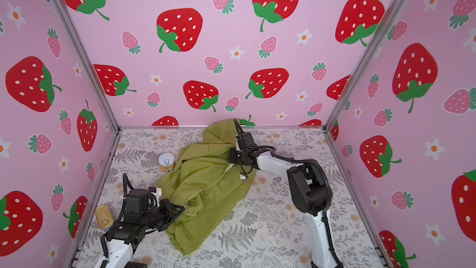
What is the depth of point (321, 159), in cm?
110.9
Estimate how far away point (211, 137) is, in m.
1.15
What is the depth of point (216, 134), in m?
1.17
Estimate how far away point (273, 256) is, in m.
0.82
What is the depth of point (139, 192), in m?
0.66
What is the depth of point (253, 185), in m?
1.01
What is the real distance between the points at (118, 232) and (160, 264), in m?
0.31
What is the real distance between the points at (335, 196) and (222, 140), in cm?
57.1
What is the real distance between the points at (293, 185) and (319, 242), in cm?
18.2
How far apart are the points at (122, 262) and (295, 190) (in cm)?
47.9
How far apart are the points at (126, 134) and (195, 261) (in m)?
0.75
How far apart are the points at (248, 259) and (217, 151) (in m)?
0.46
